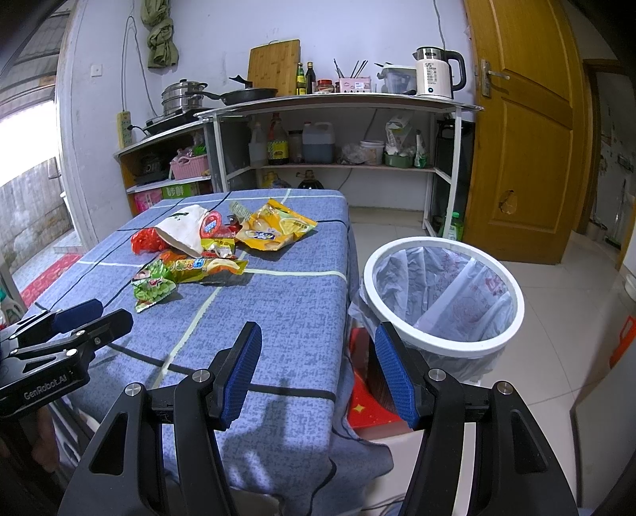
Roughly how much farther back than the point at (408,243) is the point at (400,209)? 99.0 cm
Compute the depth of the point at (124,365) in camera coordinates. 17.0 cm
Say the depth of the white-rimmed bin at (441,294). 39.5 cm
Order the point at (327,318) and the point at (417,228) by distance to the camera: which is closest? the point at (327,318)
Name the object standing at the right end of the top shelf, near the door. An electric kettle
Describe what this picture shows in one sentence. Black grippers with blue pads reach toward a table with a blue cloth and a pile of colorful snack wrappers, next to a lined trash bin, with kitchen shelves and a wooden door behind.
